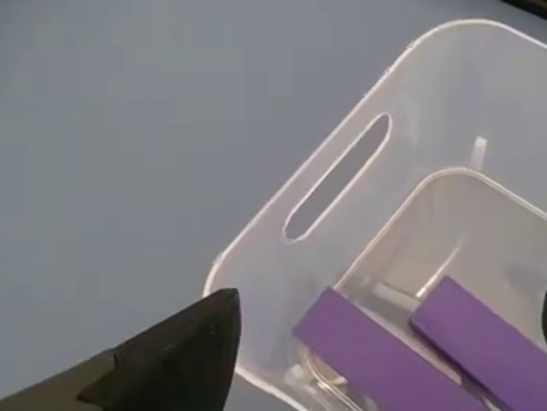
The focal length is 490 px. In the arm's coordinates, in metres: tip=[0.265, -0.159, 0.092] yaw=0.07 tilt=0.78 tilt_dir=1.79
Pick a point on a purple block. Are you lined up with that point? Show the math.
Purple block: at (423, 401)
Going straight down, the gripper lands at: (402, 360)
Offset right in the image ≈ 0.007 m
Offset up in the image ≈ -0.015 m
Image right, in the arm's axes = (cos(yaw), sin(yaw)) = (cos(0.07), sin(0.07)) = (0.998, 0.070)
Image up, in the arm's axes = (-sin(yaw), cos(yaw)) = (-0.070, 0.998)
Move = offset right × image right + offset up × image up = 0.007 × (0.998, 0.070) + (-0.015) × (-0.070, 0.998) = (0.008, -0.014) m
Goal = tip + move = (0.265, -0.159) + (0.008, -0.014) = (0.273, -0.173) m
Length of the move = √(0.008² + (-0.014)²) = 0.016 m
Lined up (within 0.02 m)? 0.016 < 0.02, so yes
